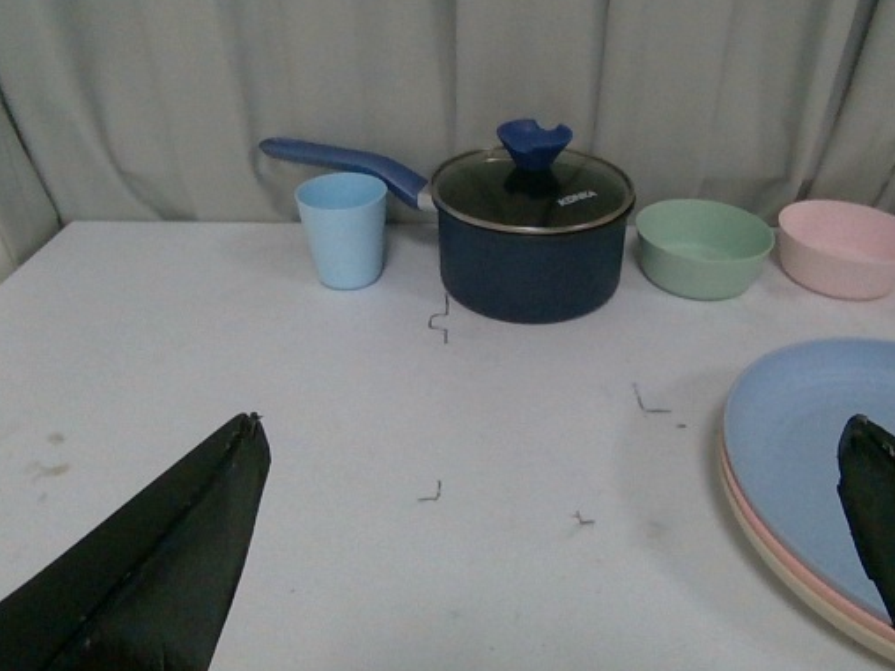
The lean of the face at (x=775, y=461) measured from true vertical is 74 degrees.
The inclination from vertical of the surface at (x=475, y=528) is 90 degrees.
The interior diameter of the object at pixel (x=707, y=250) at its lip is 0.104m.
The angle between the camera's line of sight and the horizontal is 36 degrees.
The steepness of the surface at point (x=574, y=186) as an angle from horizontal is 3 degrees.
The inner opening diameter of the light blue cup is 0.067m.
